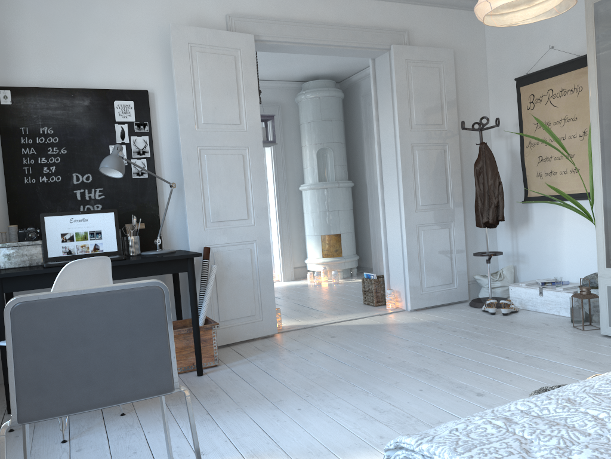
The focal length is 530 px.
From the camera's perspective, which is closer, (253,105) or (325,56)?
(253,105)

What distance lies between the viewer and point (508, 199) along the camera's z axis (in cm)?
505

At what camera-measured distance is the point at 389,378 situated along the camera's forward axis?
2.95 metres

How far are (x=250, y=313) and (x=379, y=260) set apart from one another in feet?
11.7

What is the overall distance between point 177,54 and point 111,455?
8.80 feet

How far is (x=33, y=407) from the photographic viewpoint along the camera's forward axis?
1459 millimetres

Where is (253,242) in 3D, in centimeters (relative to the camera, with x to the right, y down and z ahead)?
(-40, 3, 407)

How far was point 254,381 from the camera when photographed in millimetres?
3078

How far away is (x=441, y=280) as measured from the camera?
484 centimetres

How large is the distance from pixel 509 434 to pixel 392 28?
441cm

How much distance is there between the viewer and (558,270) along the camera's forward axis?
15.1 ft

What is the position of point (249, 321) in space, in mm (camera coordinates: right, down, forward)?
(-432, 627, 4054)

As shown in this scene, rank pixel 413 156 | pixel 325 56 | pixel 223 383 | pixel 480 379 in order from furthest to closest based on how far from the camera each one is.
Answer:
pixel 325 56
pixel 413 156
pixel 223 383
pixel 480 379

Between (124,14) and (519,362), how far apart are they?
348 centimetres

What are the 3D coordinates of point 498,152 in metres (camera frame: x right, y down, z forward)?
(1.86, -0.83, 5.11)

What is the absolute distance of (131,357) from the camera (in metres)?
1.54

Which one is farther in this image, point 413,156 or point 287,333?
point 413,156

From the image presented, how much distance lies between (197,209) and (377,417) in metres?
2.06

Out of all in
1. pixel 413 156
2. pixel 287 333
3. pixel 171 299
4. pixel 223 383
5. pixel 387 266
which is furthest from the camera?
pixel 387 266

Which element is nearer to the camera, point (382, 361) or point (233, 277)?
point (382, 361)

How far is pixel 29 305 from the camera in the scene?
1390 mm

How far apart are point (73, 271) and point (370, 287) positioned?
10.6 feet

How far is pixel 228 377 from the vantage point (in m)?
3.20
